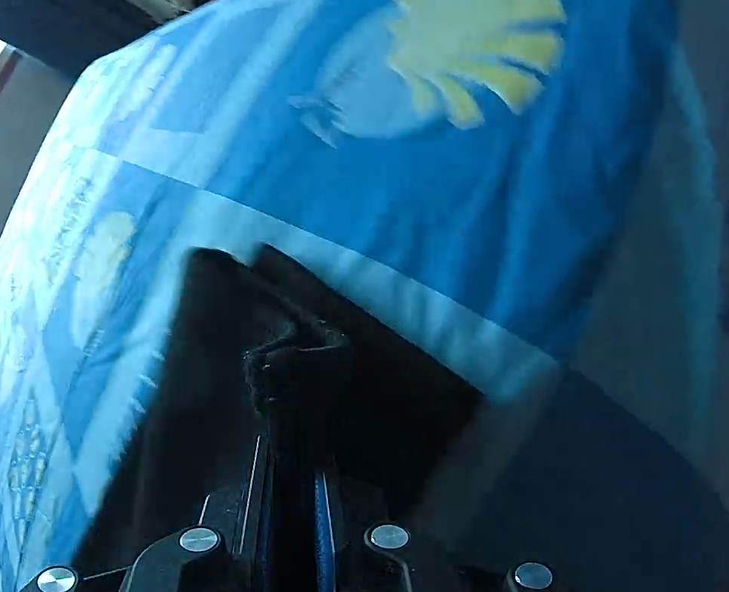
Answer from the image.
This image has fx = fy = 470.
Question: Is the separation between point <627, 48> and the camera under 200 millimetres? (yes/no)
Answer: Yes.

Question: What's the camera's distance to point <636, 345>?
Answer: 111 millimetres.

Question: How far into the scene is point <46, 23>, counting from the camera?
Answer: 1966 millimetres.

Question: Point <686, 440> or point <587, 258>: which one is farther away from the camera?
Answer: Point <587, 258>.

Question: how far past point <153, 36> is point <8, 155>, depth-wise
Answer: 1574 millimetres.

